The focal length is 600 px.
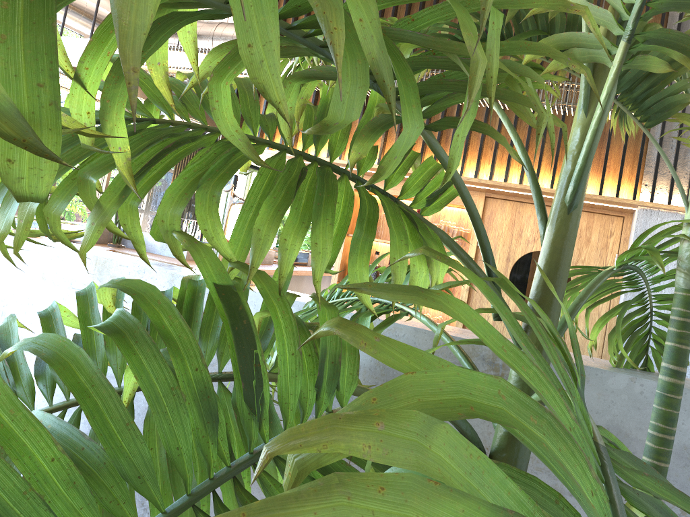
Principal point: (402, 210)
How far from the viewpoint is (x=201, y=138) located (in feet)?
3.50

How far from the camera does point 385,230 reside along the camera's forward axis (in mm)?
4855

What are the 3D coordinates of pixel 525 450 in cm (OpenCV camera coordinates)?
(26, 51, 128)

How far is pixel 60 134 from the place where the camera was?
362 mm

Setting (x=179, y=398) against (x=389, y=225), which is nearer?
(x=179, y=398)

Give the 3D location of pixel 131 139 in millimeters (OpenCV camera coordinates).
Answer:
(-449, -118, 991)

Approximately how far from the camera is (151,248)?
5.49 metres

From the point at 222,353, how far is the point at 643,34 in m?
1.01

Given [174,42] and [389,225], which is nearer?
[389,225]

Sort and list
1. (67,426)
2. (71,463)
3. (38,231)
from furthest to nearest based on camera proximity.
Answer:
1. (38,231)
2. (67,426)
3. (71,463)

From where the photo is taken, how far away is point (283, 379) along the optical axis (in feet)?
2.78

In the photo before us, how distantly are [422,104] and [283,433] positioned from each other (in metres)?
0.69

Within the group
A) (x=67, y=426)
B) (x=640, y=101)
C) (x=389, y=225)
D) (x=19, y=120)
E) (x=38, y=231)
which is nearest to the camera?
(x=19, y=120)

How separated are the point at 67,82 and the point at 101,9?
3227 millimetres

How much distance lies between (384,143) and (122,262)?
1.95m

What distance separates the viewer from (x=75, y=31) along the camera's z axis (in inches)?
340

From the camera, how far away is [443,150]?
3.39 ft

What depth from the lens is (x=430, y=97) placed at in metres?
0.92

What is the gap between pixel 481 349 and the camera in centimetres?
240

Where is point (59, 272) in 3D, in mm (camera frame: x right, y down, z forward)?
(-1765, 321, 3084)

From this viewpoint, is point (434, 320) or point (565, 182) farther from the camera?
point (434, 320)

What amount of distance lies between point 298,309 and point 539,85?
1.58 m

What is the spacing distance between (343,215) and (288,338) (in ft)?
0.89
